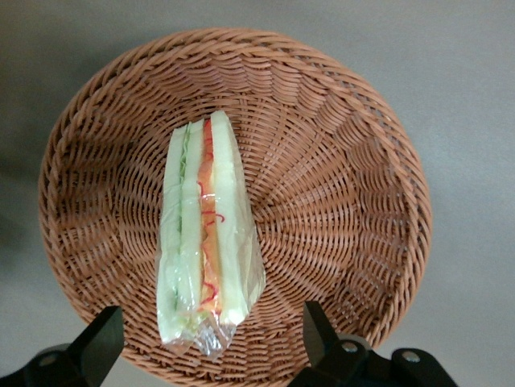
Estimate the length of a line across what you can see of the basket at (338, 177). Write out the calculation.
Physical size ~ 28.6 cm
Edge pixels: (39, 207), (430, 207)
Size in the image = 430 - 39 = 391 px
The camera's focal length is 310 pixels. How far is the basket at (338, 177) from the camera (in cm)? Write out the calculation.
Distance from the camera = focal length * physical size / size in the image = 310 * 28.6 / 391 = 22.7 cm
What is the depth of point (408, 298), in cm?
23.0
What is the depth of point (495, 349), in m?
0.304
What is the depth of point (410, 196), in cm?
20.7
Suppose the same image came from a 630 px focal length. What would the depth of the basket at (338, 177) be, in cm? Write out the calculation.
Distance from the camera = focal length * physical size / size in the image = 630 * 28.6 / 391 = 46.1 cm
